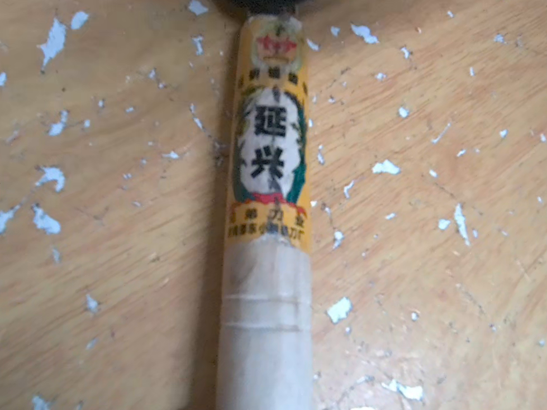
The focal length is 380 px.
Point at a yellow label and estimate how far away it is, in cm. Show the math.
Location: (269, 136)
Edges: (268, 233), (274, 17)
Size in the image = sqrt((274 - 268)^2 + (233 - 17)^2) = 216 px
Real size ≈ 6.3 cm
Distance = focal length * real size / size in the image = 380 * 6.3 / 216 = 11.1 cm
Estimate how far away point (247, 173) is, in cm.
10.0
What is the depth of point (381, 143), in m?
0.13
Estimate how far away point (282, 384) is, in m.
0.09
